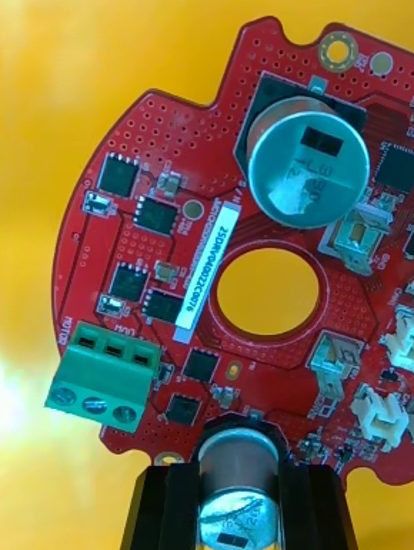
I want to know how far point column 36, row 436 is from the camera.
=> 180 mm
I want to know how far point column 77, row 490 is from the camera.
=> 194 mm
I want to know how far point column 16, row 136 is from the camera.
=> 134 mm
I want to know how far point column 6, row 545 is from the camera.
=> 202 mm
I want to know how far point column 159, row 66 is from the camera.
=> 130 mm
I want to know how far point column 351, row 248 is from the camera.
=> 113 mm
